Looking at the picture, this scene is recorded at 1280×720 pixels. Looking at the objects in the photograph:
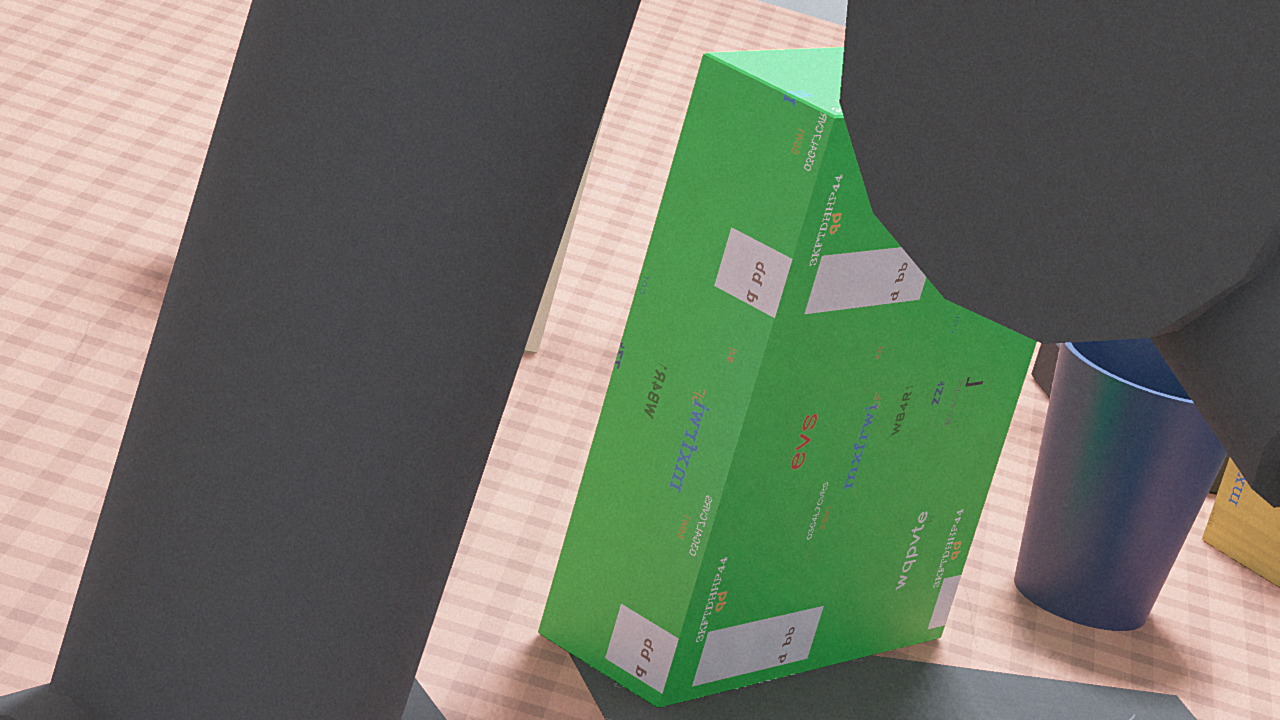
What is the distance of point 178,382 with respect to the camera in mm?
683

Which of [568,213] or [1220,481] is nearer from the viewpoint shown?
[568,213]

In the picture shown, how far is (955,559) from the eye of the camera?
4.565ft

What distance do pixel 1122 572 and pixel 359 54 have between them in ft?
2.772

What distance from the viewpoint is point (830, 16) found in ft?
14.286

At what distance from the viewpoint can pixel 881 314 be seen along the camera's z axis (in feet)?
4.211

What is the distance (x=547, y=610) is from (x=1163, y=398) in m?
0.261

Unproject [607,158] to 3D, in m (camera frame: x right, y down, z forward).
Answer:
(-0.016, -0.099, 1.881)

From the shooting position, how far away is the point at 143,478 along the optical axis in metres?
0.691

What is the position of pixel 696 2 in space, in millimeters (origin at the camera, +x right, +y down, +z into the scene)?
(33, -209, 2233)

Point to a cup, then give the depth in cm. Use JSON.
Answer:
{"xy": [1113, 484], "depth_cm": 143.7}

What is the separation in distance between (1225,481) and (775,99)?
0.425 meters

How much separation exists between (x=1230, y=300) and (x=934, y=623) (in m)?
0.801

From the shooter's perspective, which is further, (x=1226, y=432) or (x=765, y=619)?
(x=765, y=619)

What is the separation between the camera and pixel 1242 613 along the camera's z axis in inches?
59.89

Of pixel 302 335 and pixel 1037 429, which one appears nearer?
pixel 302 335

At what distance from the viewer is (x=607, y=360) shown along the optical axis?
1600 millimetres

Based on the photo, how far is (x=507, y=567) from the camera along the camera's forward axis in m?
1.362
